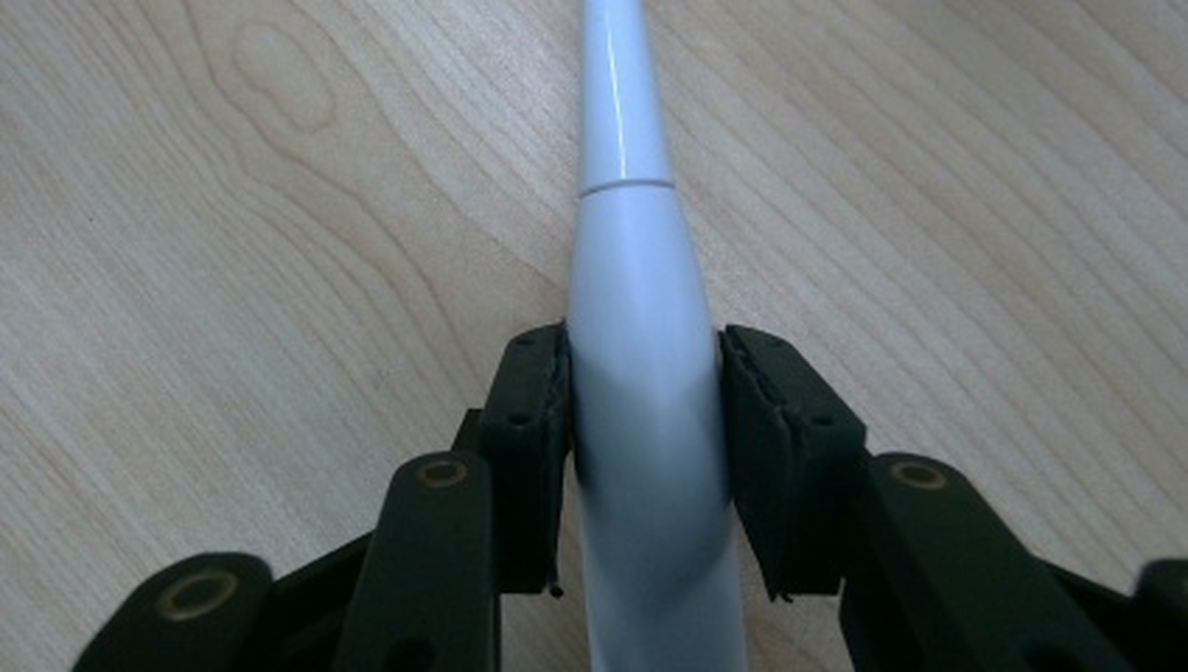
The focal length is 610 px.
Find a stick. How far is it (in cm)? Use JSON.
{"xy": [626, 169], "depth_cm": 8.7}
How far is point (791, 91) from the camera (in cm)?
11.2
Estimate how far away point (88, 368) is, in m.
0.113
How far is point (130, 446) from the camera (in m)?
0.112
